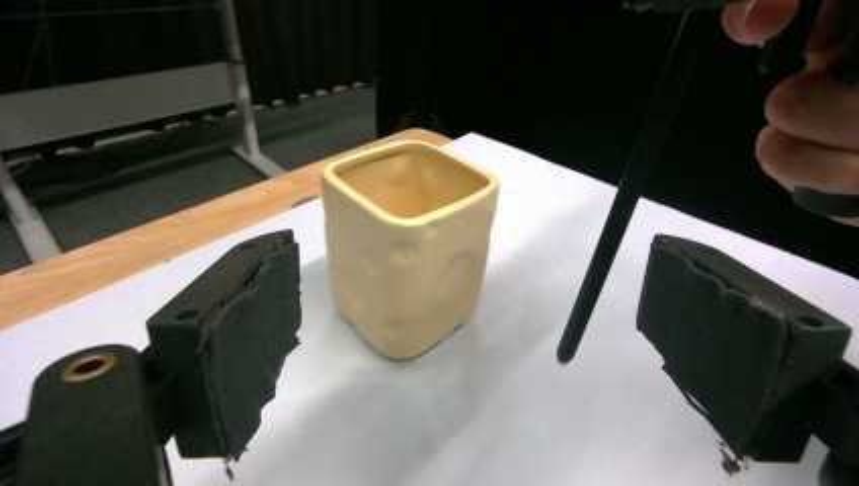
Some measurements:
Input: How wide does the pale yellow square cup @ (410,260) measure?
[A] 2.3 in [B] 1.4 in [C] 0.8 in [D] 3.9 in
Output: D
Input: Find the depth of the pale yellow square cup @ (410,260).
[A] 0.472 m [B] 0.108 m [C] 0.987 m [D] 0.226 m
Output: D
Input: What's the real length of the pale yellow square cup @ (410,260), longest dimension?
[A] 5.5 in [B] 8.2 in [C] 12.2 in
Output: A
